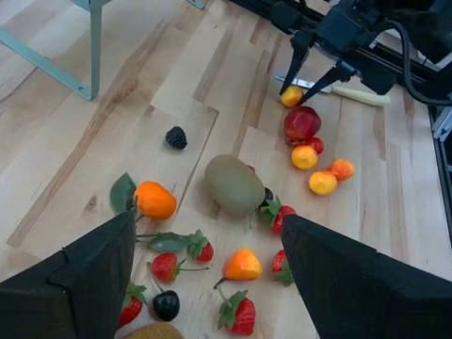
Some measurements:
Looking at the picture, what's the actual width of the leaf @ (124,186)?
3.3 cm
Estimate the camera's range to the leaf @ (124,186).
32.1 cm
